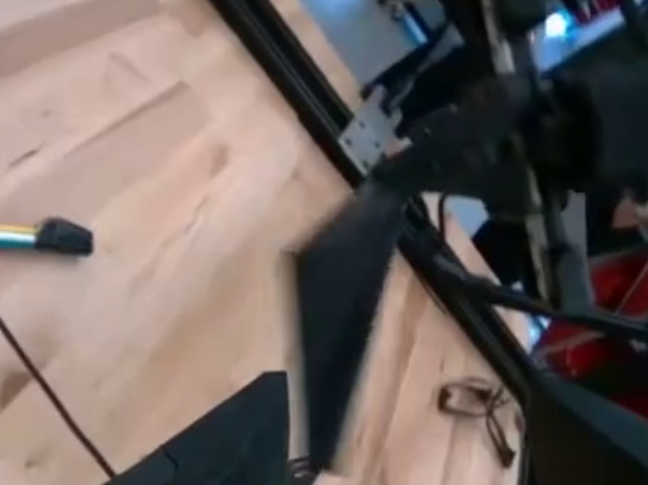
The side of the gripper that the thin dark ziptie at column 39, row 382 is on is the left.
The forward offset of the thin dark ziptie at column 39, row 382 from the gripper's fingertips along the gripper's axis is 0.199 m.
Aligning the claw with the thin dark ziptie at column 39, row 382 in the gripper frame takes 0.189 m to the left and 0.104 m down.
